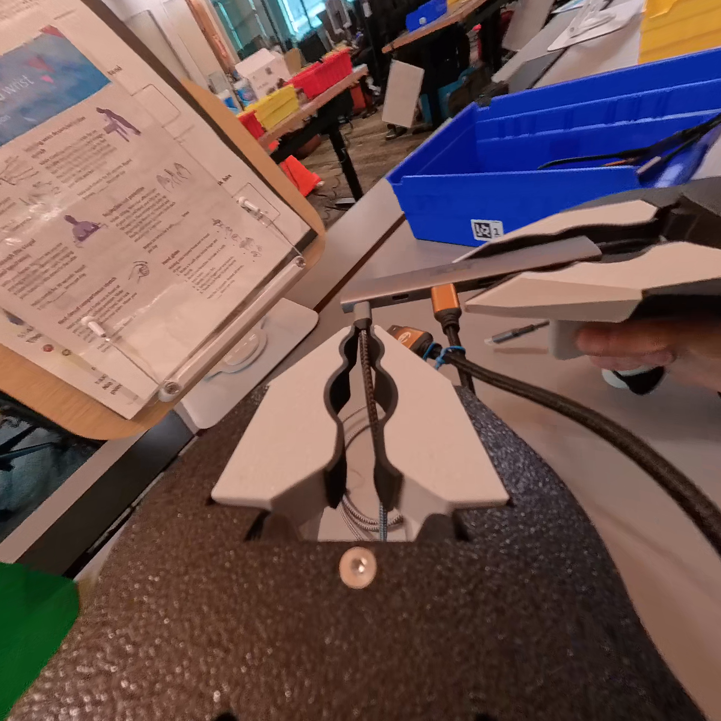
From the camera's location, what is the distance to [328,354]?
112mm

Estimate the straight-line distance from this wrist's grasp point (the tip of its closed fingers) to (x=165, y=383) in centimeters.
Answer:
22.8

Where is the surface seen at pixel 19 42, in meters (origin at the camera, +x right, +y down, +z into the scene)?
(-0.296, -0.276, 0.263)

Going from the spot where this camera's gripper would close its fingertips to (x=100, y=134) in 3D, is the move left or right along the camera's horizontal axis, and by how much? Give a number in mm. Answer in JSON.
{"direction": "left", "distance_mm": 243}

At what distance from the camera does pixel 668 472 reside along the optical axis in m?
0.09

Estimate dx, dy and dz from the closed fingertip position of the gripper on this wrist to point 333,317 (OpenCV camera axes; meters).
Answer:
(-0.040, -0.049, 0.287)

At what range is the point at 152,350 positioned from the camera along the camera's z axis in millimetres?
285

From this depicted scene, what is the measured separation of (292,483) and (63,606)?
1.327ft

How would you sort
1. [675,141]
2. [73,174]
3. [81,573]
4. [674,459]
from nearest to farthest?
[674,459], [73,174], [675,141], [81,573]

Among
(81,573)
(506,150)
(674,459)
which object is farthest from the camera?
(506,150)

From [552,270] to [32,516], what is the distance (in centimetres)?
66.2

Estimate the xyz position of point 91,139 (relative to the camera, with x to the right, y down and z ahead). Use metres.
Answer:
(-0.249, -0.204, 0.280)

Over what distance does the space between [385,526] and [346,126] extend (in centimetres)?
557.5

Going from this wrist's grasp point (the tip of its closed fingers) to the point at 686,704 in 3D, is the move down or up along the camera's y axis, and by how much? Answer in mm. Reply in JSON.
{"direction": "down", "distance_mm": 61}

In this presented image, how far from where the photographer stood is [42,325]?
0.846ft

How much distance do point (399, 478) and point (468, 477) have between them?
0.02 metres

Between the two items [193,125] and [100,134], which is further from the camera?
[193,125]

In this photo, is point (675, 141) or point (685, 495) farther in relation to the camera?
point (675, 141)

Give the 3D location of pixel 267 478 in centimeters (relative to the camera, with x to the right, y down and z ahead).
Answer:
(-2.1, 2.7, 6.8)

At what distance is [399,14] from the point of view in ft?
8.75

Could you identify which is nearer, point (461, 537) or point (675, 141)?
point (461, 537)

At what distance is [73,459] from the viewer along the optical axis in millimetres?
1786

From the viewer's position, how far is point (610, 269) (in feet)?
0.41

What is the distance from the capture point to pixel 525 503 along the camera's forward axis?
0.06 meters

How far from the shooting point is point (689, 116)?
323 millimetres

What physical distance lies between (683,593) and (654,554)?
0.02m

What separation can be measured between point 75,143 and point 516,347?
0.45m
